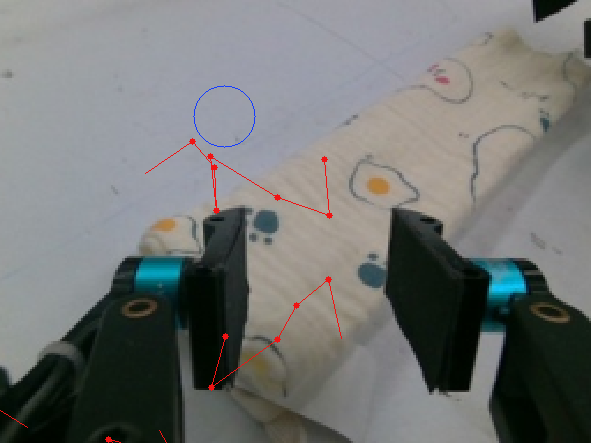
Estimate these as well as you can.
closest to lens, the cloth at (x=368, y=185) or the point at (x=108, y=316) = The point at (x=108, y=316).
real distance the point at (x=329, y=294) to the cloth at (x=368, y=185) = 59 mm.
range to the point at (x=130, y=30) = 248 mm.
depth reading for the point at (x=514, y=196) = 218 mm.
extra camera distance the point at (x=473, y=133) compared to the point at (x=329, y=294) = 75 mm.
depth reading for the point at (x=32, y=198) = 163 mm.
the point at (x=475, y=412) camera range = 145 mm.
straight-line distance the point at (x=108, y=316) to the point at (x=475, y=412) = 135 mm.
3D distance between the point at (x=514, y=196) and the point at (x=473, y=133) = 42 mm.
